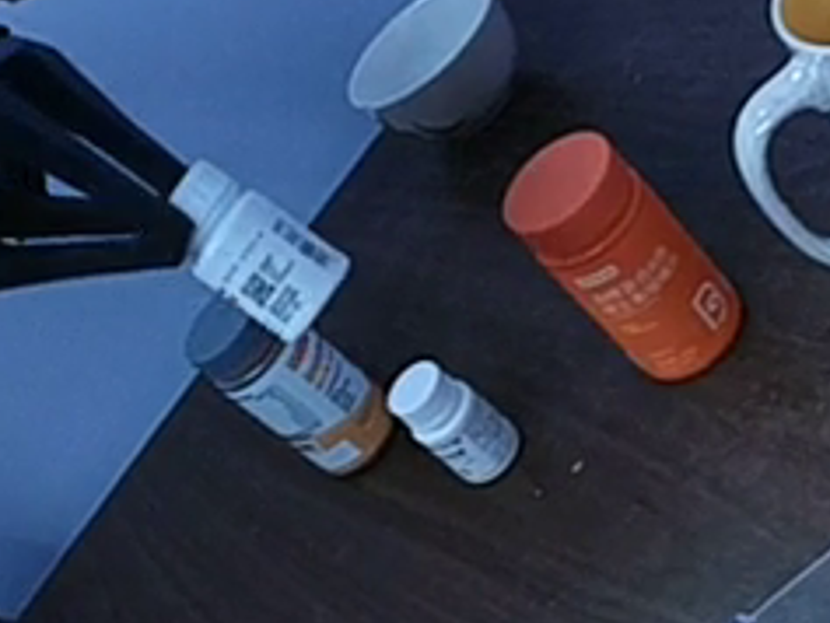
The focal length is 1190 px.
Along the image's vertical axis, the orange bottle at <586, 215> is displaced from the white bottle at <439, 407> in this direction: up.
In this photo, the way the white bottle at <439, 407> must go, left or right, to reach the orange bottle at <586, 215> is right.
